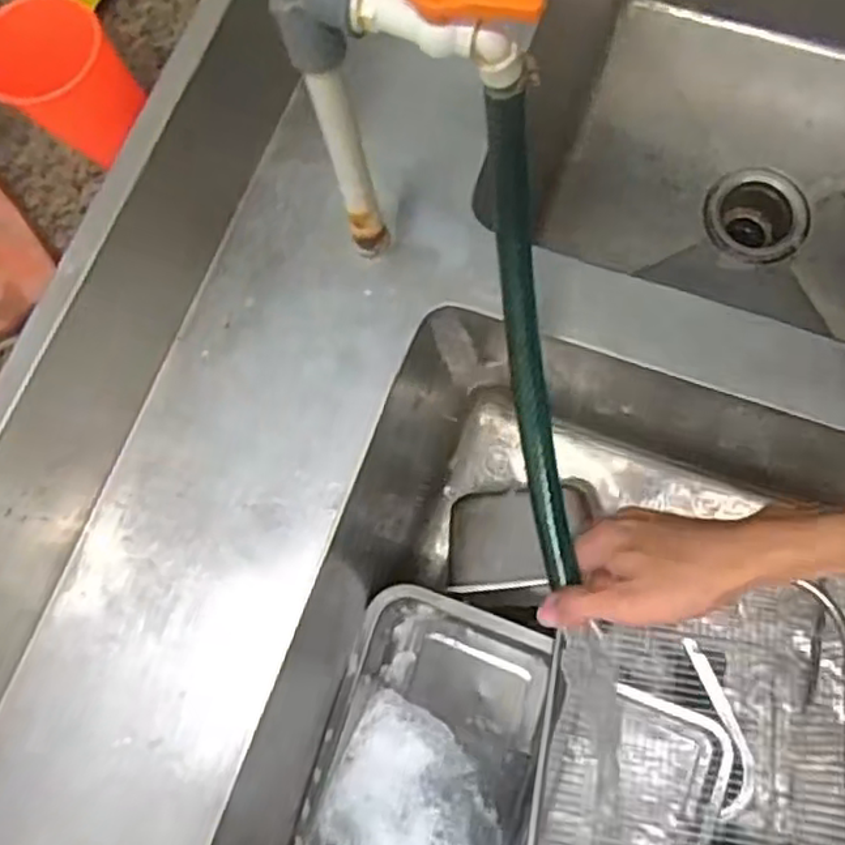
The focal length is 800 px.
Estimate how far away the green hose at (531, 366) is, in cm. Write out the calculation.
Opposite edges: (500, 89), (556, 591)
Real size ≈ 29.1 cm
Apparent size = √((556 - 500)² + (591 - 89)²) = 505 px
Depth = focal length · real size / apparent size = 800 · 29.1 / 505 = 46.1 cm
